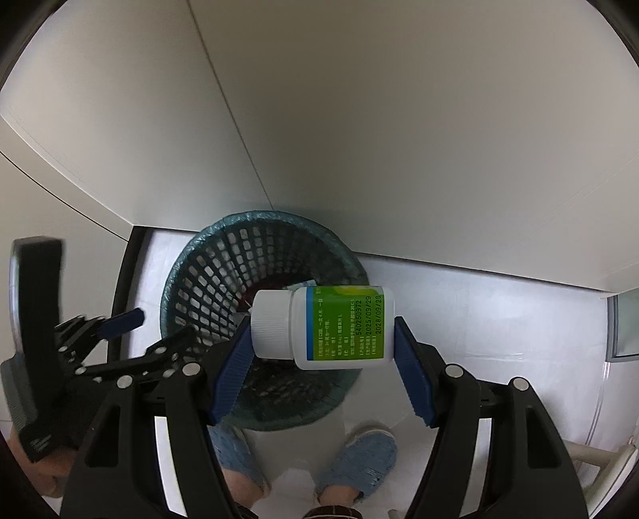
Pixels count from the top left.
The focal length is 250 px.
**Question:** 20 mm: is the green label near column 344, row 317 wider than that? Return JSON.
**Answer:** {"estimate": true}

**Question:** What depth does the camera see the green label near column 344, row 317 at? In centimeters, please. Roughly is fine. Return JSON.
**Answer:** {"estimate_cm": 10}

